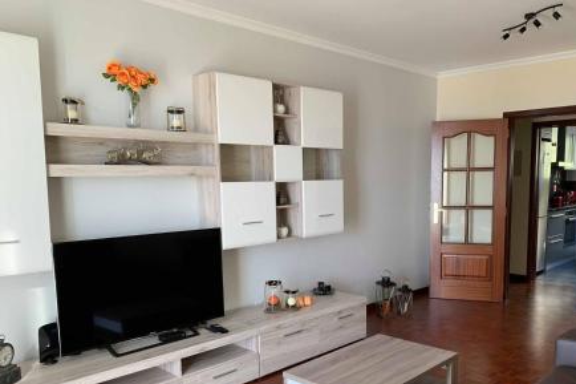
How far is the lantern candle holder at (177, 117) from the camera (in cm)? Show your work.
Edge pixels: (176, 106), (176, 131)
Physical size across the view: about 15.6 cm
Size in pixels = 131 - 106 = 25 px
Focal length: about 520 px
Distance from the camera = focal length * physical size / size in pixels = 520 * 15.6 / 25 = 324.5 cm
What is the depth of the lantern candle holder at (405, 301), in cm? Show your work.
Edge pixels: (404, 283), (403, 315)
Physical size across the view: about 30.3 cm
Size in pixels = sqrt((404 - 403)^2 + (315 - 283)^2) = 32 px
Distance from the camera = focal length * physical size / size in pixels = 520 * 30.3 / 32 = 492.4 cm
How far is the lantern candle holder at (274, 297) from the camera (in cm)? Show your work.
Edge pixels: (273, 279), (273, 311)
Physical size across the view: about 23.1 cm
Size in pixels = 311 - 279 = 32 px
Distance from the camera = focal length * physical size / size in pixels = 520 * 23.1 / 32 = 375.4 cm
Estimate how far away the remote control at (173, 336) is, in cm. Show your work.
Edge pixels: (158, 338), (186, 333)
Physical size across the view: about 17.2 cm
Size in pixels = sqrt((186 - 158)^2 + (338 - 333)^2) = 28 px
Distance from the camera = focal length * physical size / size in pixels = 520 * 17.2 / 28 = 319.4 cm
